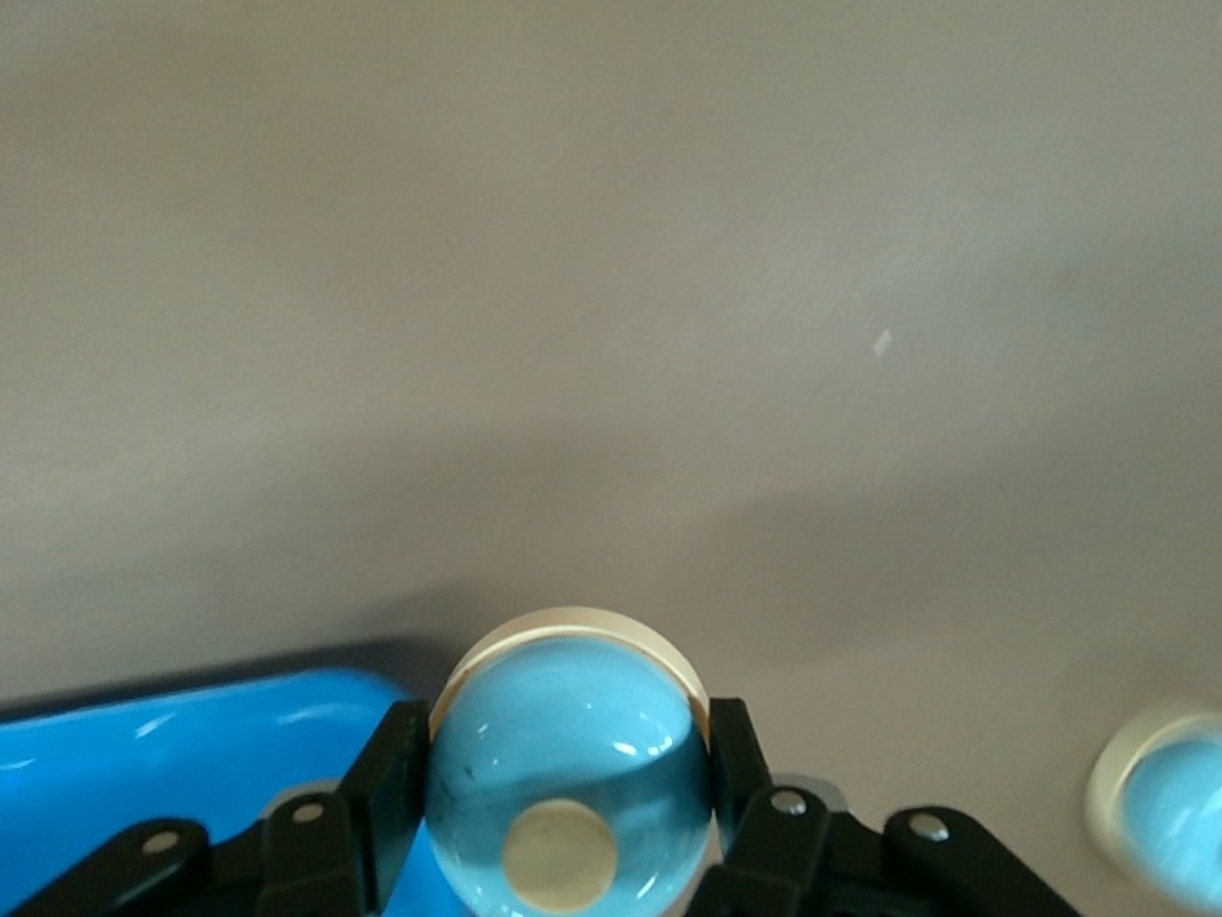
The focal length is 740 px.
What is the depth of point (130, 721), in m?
0.253
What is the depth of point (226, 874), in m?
0.105
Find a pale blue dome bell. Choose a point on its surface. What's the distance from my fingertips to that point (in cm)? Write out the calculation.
Where the fingertips would meet: pixel (567, 730), depth ≈ 16.4 cm
Pale blue dome bell: pixel (566, 803), depth ≈ 12.4 cm
Ahead = object depth - fingertip depth = 12.4 - 16.4 = -4.0 cm
Right of the fingertips ≈ 0.2 cm
Down from the fingertips ≈ -0.2 cm
Total distance = √(ahead² + right² + down²) = √((-4.0)² + 0.2² + (-0.2)²) = 4.0 cm
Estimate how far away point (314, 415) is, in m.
0.268
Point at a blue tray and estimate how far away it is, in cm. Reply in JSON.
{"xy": [205, 755], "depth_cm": 27.4}
